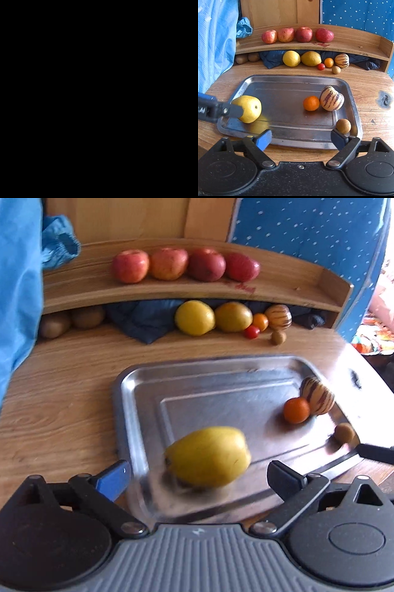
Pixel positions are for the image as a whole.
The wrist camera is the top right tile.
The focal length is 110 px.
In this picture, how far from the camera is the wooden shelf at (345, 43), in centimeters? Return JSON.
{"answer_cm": 37.4}
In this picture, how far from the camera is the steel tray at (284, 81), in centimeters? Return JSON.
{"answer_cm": 30.5}
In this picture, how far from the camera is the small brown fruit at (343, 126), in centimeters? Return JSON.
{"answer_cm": 18.5}
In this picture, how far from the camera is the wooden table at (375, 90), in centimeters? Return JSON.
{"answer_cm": 28.0}
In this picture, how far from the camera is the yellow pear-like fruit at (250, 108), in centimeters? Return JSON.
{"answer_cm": 18.5}
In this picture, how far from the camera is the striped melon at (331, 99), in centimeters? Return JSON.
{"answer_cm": 20.4}
